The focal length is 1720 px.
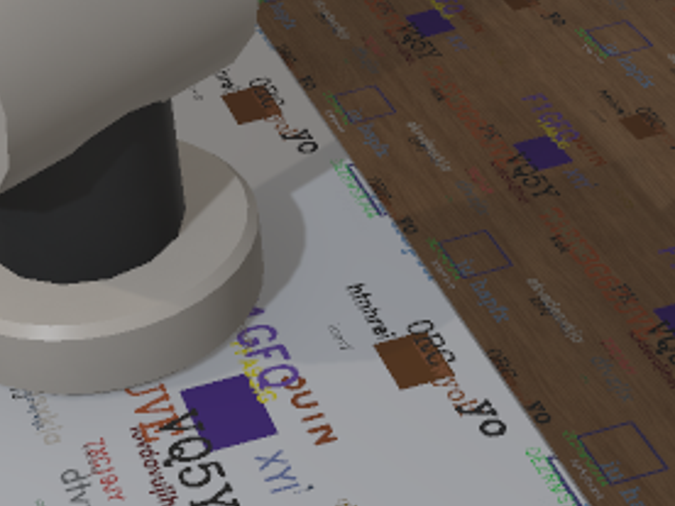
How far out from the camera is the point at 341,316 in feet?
2.259

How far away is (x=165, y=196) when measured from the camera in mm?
662

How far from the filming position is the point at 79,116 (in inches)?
23.45

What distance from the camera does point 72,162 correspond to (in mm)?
625

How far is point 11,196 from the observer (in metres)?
0.638
